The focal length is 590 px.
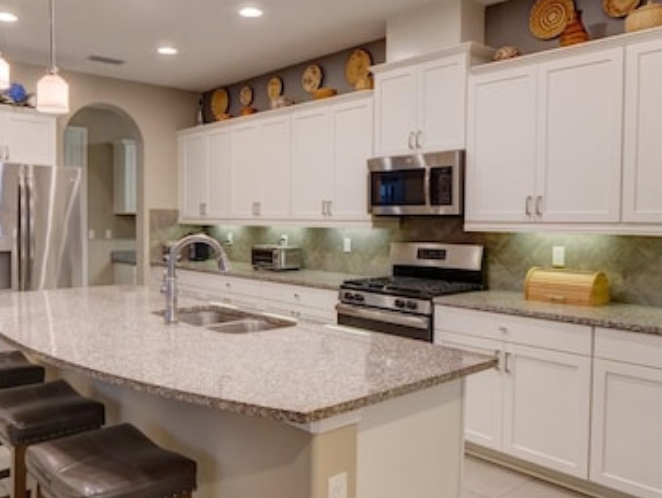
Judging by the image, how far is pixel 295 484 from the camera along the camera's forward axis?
161 cm

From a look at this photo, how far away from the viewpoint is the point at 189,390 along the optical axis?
1.50 metres

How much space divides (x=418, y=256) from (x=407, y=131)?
909mm

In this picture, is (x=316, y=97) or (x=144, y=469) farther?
(x=316, y=97)

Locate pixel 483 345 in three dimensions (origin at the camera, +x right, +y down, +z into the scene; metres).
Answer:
(0.84, 0.54, 3.38)

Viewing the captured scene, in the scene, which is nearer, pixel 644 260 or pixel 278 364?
pixel 278 364

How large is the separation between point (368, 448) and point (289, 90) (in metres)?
4.25

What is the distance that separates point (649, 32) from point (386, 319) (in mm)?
2090

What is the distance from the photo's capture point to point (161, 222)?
20.0 ft

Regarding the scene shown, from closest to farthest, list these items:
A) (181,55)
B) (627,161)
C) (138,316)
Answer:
(138,316)
(627,161)
(181,55)

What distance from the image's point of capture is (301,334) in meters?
2.33

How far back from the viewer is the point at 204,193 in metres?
5.89

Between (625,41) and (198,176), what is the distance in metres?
4.05

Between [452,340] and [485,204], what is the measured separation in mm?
870

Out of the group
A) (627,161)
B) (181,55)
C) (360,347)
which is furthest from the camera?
(181,55)

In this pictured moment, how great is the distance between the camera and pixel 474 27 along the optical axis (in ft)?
12.6

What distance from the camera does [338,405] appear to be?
1.47m

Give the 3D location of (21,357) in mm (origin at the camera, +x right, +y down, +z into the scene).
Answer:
(-1560, 545, 2826)

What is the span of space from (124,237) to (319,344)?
6.09 meters

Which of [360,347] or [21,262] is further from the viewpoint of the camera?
[21,262]

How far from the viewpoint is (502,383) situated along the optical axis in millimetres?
3331

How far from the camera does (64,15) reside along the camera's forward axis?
3.88m

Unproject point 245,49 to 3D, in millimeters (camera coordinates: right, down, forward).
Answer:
(-724, -1662, 4810)
